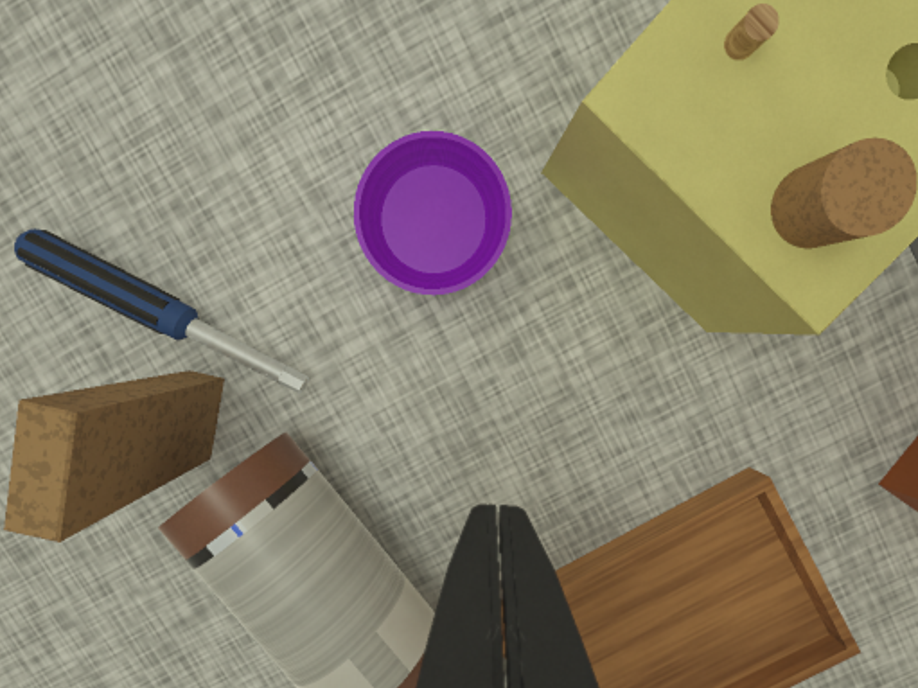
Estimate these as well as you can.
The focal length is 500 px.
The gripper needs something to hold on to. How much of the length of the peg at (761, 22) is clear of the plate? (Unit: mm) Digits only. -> 10
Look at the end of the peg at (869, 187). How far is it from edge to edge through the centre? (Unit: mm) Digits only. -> 23
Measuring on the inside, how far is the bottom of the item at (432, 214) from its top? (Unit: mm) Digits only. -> 10
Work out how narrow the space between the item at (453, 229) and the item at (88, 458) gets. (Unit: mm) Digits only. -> 81
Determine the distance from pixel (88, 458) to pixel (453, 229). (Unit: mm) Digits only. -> 148
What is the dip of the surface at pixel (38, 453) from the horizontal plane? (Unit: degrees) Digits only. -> 0
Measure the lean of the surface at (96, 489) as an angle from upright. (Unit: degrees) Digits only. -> 0
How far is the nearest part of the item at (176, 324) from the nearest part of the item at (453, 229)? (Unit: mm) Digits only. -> 52
